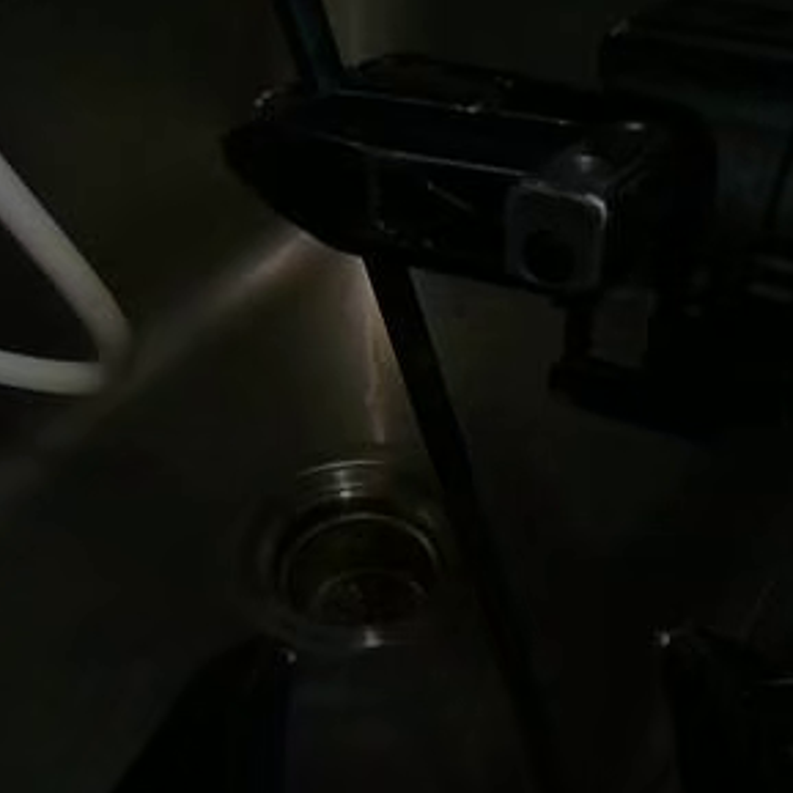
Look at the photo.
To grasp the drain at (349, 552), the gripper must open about 8cm.
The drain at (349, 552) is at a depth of 47cm.
